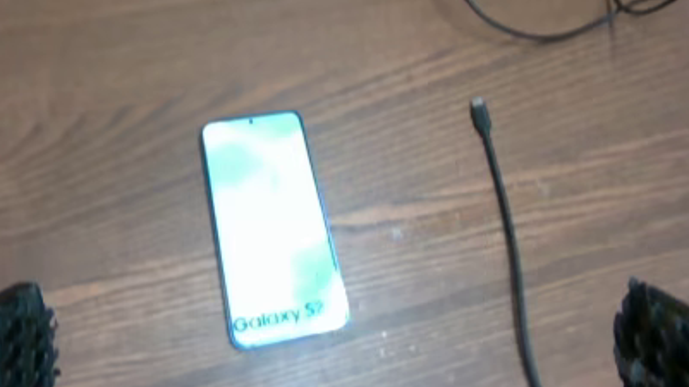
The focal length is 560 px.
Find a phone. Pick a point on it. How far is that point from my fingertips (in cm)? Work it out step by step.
Where the fingertips would meet: at (314, 315), depth: about 9.5 cm
Phone: at (286, 298), depth: about 35.5 cm
Ahead = object depth - fingertip depth = 35.5 - 9.5 = 26.0 cm
Right of the fingertips: about -2.0 cm
Down from the fingertips: about 8.1 cm
Straight-line distance = sqrt(ahead^2 + right^2 + down^2) = sqrt(26.0^2 + (-2.0)^2 + 8.1^2) = 27.3 cm
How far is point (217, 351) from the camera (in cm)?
34.3
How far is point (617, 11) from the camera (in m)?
0.53
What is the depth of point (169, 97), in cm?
42.5
